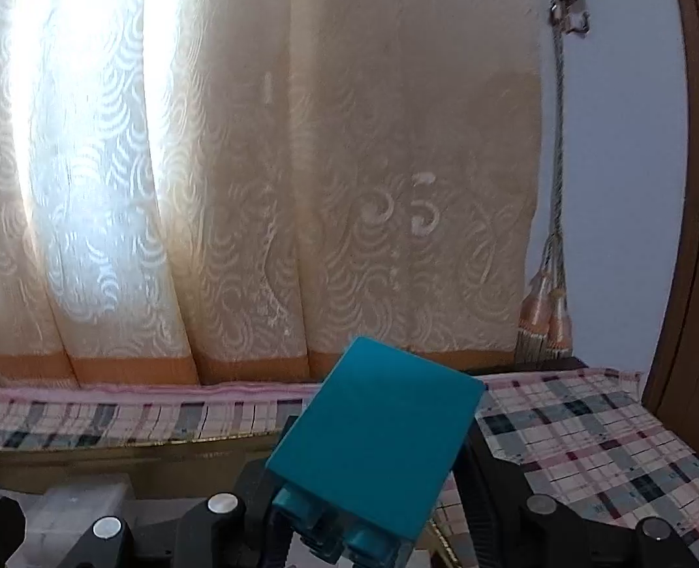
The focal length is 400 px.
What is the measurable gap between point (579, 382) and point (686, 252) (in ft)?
1.131

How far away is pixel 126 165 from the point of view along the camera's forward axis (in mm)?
269

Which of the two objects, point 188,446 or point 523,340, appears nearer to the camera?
point 188,446

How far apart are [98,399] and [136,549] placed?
0.314 meters

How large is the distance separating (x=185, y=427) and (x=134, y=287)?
0.404ft

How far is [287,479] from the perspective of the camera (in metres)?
0.067

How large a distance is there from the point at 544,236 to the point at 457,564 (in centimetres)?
36.3

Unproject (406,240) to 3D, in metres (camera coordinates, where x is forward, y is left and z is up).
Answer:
(0.323, -0.046, 0.036)

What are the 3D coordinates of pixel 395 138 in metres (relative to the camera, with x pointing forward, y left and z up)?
(0.292, -0.034, 0.112)

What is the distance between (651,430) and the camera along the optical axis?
25.7 centimetres

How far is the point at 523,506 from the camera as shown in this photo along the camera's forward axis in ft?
0.218

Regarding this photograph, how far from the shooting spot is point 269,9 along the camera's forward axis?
248 millimetres

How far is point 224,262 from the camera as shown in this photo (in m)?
0.318

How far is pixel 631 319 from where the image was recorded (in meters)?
0.467

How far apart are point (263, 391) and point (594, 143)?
1.455 ft

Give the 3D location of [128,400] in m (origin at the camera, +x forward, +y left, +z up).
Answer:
(0.307, 0.198, -0.098)

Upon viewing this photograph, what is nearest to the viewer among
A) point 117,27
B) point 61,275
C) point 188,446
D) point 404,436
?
point 404,436

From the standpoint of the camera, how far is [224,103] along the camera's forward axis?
275mm

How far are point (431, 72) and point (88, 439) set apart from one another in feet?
1.305

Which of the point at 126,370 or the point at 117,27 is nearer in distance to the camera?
the point at 117,27

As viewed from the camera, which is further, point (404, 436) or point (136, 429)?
point (136, 429)

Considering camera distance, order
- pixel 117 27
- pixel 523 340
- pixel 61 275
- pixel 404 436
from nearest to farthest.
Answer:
pixel 404 436, pixel 117 27, pixel 61 275, pixel 523 340

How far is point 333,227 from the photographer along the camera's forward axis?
12.37 inches
